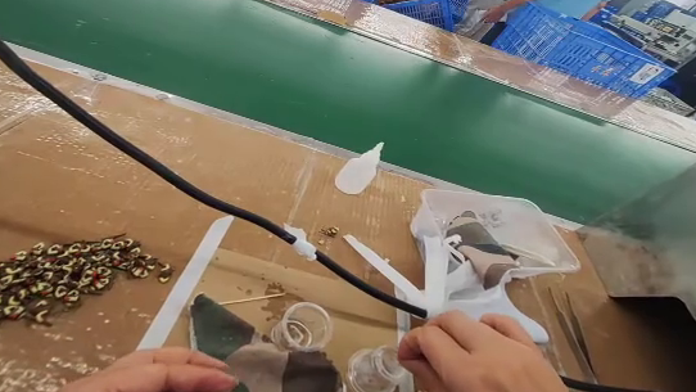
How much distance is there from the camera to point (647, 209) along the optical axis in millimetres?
538

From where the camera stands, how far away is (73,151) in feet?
1.256

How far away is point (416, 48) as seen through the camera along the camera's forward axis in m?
1.004

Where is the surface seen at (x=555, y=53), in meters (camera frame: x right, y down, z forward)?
(0.756, -0.666, 1.373)

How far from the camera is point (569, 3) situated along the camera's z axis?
163.6cm

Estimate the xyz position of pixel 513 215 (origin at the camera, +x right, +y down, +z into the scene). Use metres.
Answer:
(0.206, 0.028, 0.545)

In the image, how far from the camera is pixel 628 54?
1387 millimetres

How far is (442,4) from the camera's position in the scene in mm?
1971

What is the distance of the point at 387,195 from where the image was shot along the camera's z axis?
20.45 inches

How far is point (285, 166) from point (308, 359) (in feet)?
0.805

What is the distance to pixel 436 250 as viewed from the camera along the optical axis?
40.7 cm

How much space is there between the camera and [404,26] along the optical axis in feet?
3.542

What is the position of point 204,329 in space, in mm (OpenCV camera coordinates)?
(-101, 118, 329)
